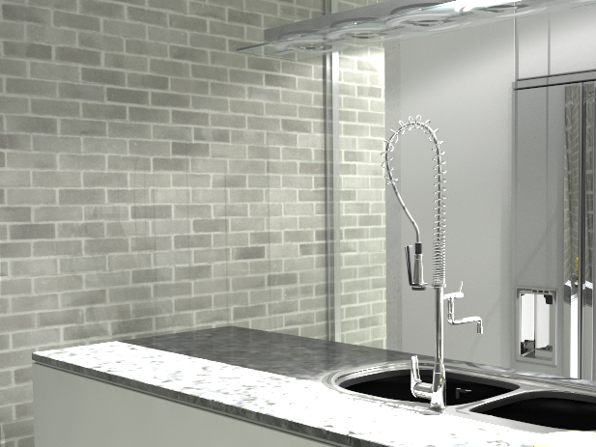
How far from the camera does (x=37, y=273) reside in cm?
426

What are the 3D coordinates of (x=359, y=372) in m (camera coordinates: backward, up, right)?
(-2.65, -0.46, 0.19)

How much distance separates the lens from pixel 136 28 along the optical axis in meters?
4.63

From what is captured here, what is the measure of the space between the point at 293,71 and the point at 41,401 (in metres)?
2.97

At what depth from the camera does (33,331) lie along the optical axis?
167 inches

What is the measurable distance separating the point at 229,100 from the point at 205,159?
39cm

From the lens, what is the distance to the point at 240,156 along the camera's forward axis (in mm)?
5110

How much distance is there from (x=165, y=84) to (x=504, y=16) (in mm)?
2617

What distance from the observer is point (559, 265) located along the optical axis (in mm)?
3574

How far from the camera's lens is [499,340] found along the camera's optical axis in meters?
3.85

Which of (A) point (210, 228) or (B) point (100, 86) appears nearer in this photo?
(B) point (100, 86)

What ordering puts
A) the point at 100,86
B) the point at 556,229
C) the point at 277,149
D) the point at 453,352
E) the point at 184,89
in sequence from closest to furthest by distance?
the point at 556,229
the point at 453,352
the point at 100,86
the point at 184,89
the point at 277,149

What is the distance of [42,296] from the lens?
14.0ft

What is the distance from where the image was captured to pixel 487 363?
12.8ft

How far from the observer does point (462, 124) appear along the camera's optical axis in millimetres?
3979

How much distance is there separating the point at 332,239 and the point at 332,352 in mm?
2611

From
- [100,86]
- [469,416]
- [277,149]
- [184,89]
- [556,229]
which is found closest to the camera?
[469,416]

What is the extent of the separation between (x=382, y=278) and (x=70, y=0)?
2367 mm

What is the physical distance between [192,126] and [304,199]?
951 millimetres

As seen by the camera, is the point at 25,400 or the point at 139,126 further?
the point at 139,126

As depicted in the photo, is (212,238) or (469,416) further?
(212,238)

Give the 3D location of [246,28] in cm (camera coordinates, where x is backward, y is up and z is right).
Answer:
(-514, 116, -30)

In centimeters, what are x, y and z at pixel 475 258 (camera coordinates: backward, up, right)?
(-394, -16, 82)
